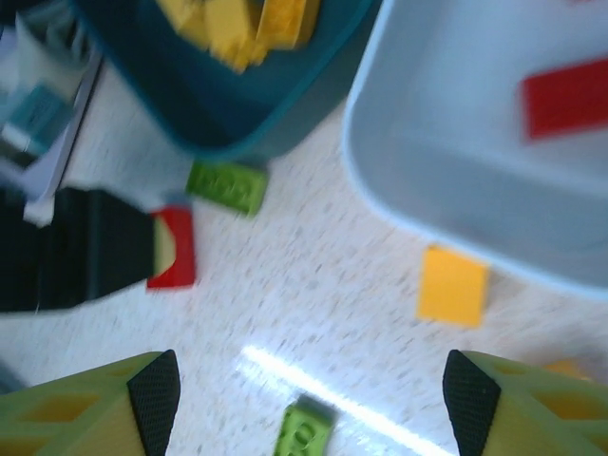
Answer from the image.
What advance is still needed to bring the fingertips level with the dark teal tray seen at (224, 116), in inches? The dark teal tray seen at (224, 116): 9.1 in.
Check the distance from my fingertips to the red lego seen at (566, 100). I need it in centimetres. Close to 18.5 cm.
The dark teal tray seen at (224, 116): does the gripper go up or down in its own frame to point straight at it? It's up in the gripper's frame.
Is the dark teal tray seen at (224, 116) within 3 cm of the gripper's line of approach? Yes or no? no
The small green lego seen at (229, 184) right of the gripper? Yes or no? no
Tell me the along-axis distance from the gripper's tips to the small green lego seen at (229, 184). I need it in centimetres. About 19.2 cm along the axis.
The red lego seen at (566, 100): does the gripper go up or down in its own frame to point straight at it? Move up.
